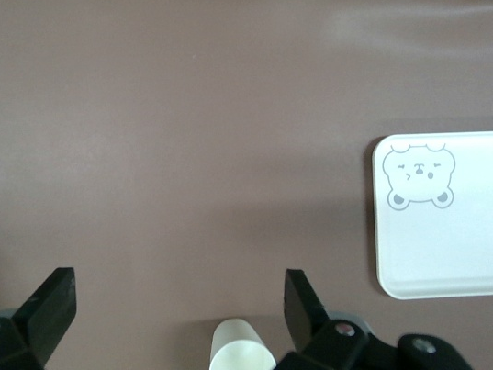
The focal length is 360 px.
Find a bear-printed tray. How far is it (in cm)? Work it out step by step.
Position in the image: (432, 179)
Opposite edges: (432, 134), (437, 297)
Size in pixels = √((437 − 432)² + (297 − 134)²) = 163 px
Real size ≈ 22.2 cm
Depth = focal length × real size / size in pixels = 360 × 22.2 / 163 = 49.0 cm
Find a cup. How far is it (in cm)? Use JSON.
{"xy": [239, 349], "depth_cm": 39.9}
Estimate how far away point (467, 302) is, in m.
0.487
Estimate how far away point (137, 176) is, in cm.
48.0
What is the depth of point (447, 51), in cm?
49.7
